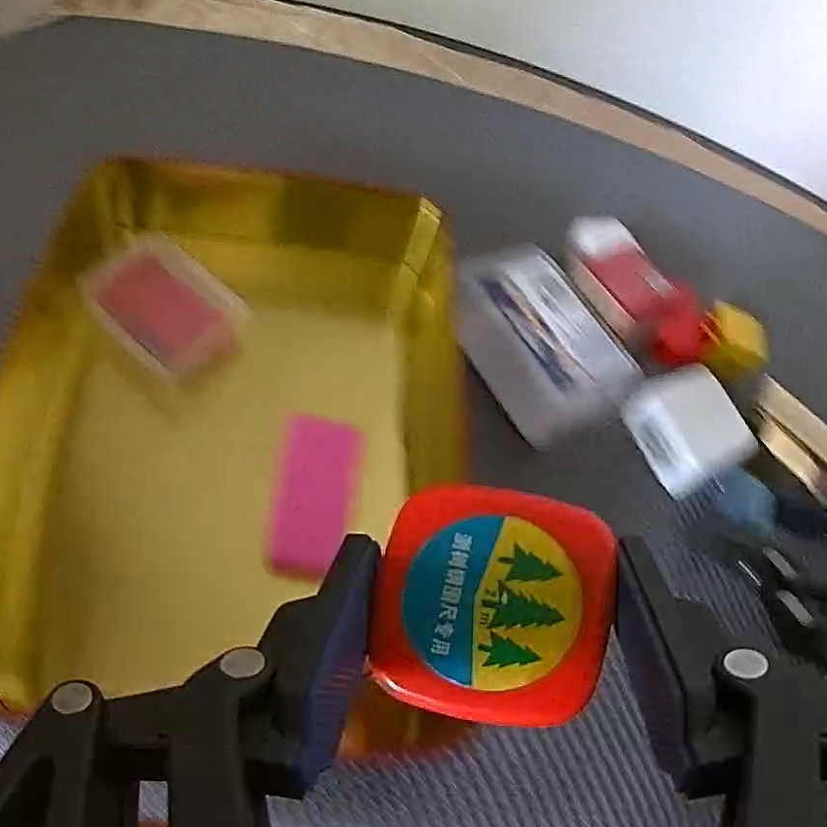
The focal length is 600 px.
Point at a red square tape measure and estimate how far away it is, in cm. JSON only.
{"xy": [492, 603], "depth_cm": 10.6}
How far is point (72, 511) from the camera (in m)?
0.189
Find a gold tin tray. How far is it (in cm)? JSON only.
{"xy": [16, 495], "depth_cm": 17.6}
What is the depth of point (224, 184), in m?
0.248
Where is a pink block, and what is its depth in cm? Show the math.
Location: (310, 495)
Edge pixels: (274, 491), (351, 505)
Apparent span = √((351 − 274)² + (505 − 491)²) = 78 px
Physical span ≈ 2.9 cm
Distance from the camera = focal length × physical span / apparent span = 600 × 2.9 / 78 = 22.3 cm
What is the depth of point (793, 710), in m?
0.064
